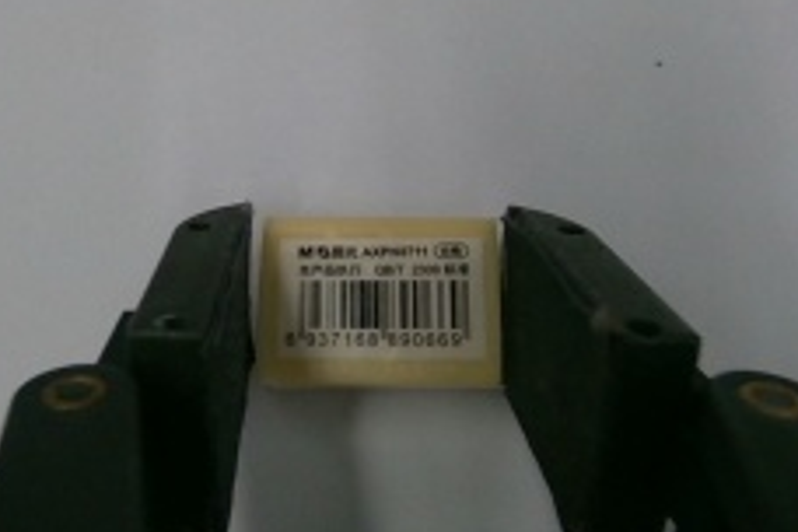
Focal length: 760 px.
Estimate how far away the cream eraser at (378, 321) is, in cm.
10.4
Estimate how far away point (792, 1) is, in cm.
12.1
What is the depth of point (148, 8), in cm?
13.1
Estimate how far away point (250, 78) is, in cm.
12.6
